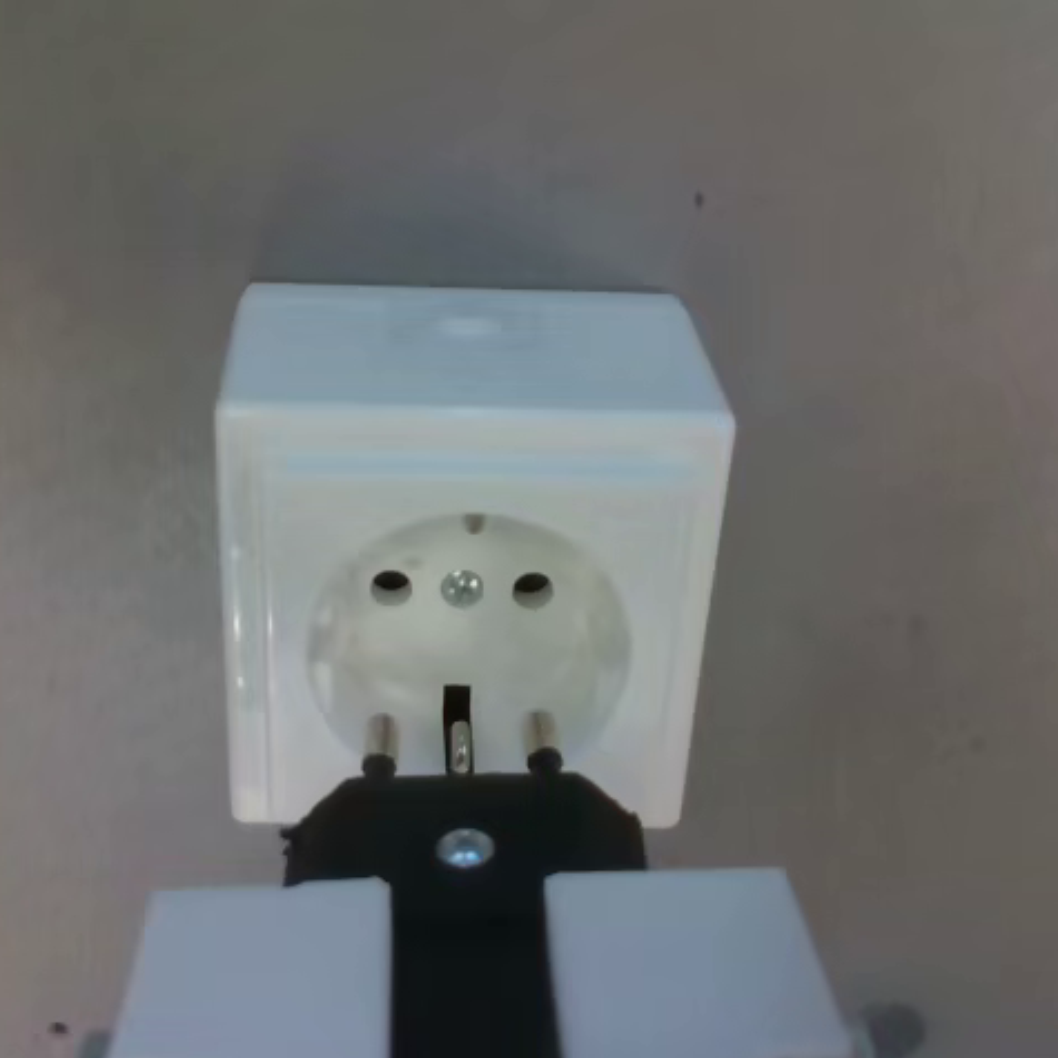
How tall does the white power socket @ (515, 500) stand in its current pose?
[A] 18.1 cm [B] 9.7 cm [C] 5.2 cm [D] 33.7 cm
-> [C] 5.2 cm
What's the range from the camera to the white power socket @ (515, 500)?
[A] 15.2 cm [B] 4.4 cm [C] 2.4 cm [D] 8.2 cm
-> [A] 15.2 cm
